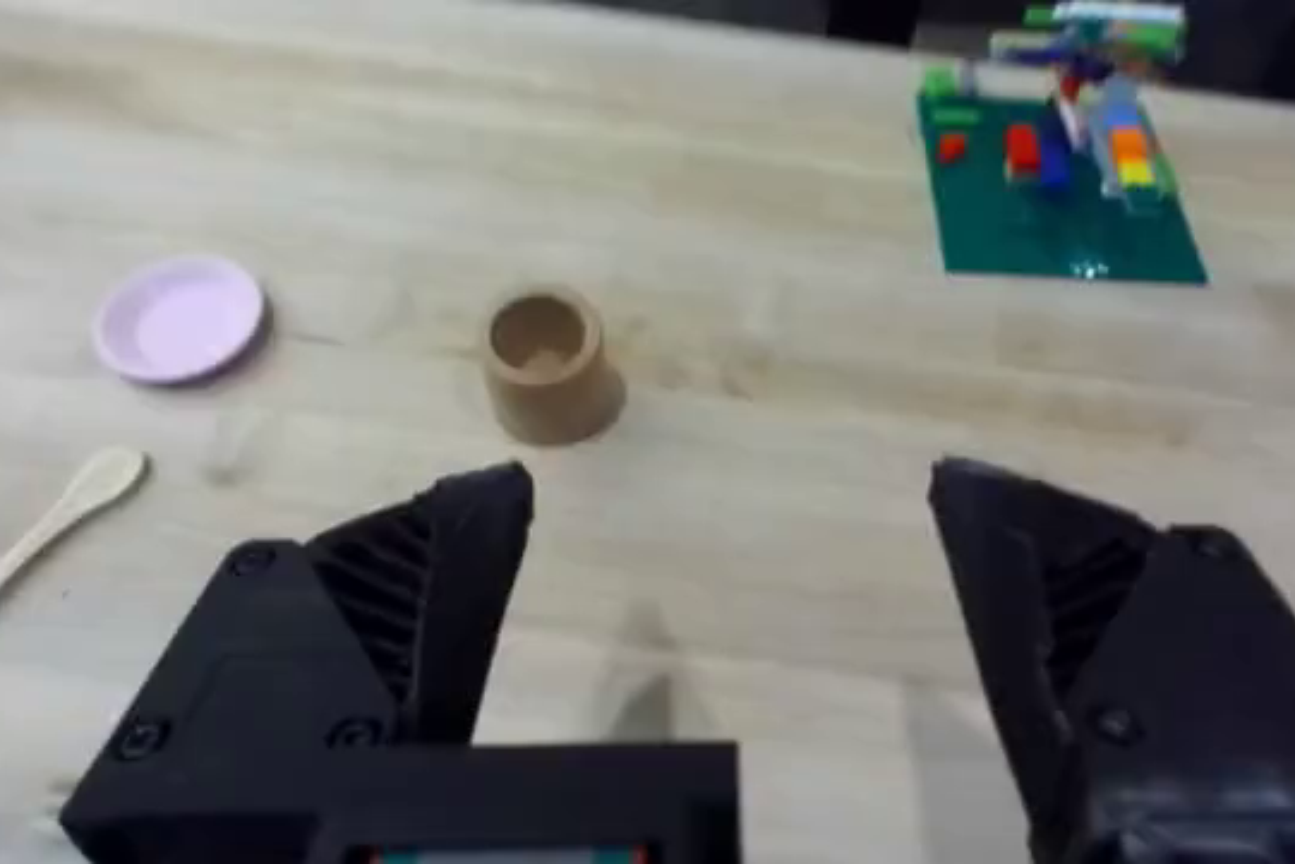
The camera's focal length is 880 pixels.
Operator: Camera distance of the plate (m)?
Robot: 0.451 m
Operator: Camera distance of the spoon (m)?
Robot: 0.391 m
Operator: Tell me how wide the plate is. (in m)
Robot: 0.082 m
